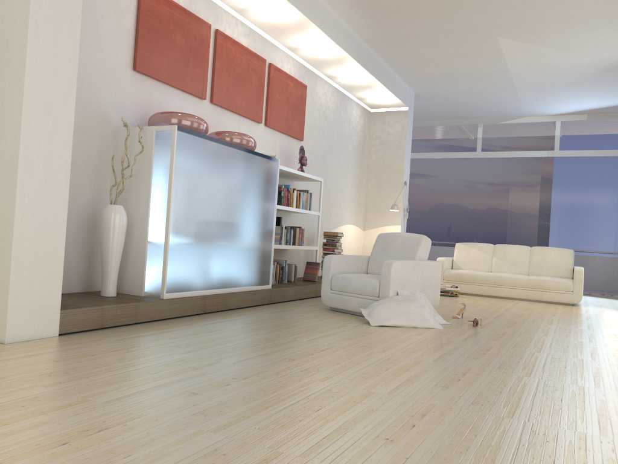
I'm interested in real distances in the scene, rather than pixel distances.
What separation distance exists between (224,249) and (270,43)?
10.3 ft

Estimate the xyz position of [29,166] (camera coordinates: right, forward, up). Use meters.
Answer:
(-1.64, 3.14, 0.38)

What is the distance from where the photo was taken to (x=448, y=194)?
55.3 feet

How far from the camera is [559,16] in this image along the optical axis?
6.42 meters

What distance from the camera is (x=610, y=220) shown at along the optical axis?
1045 centimetres

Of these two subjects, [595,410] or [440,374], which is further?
[440,374]

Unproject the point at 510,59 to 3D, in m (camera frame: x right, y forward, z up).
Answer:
(3.00, 7.94, 2.56)

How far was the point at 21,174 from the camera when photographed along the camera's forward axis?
3.10m

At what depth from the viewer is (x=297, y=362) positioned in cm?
310

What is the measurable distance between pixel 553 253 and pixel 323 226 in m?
3.72

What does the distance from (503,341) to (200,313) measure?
99.7 inches

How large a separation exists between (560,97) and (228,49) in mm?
6631

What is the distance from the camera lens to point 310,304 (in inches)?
235

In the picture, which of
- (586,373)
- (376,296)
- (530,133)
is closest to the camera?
(586,373)

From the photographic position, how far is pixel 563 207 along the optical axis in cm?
1084

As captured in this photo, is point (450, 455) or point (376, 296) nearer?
point (450, 455)

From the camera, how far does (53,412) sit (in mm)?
2010

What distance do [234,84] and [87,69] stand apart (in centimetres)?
201

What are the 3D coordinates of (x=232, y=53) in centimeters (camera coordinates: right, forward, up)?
(-86, 598, 199)

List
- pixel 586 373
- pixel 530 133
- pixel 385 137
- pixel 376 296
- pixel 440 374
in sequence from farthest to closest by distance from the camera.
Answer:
pixel 530 133, pixel 385 137, pixel 376 296, pixel 586 373, pixel 440 374

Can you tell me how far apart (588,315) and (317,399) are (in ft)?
18.3

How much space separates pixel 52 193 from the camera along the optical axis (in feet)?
10.8

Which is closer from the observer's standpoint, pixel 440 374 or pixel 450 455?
pixel 450 455
